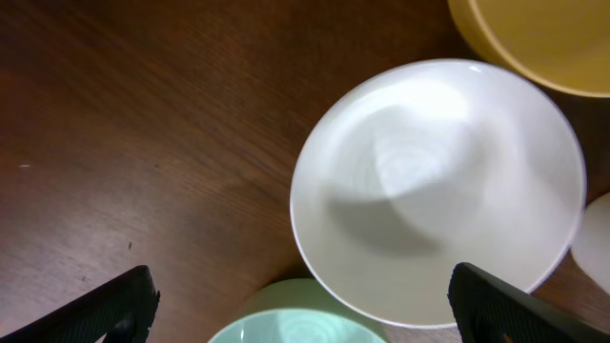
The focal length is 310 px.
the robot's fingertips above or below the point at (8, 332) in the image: above
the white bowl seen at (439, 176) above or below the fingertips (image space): above
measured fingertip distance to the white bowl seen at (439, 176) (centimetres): 11.1
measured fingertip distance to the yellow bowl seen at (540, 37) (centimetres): 16.6
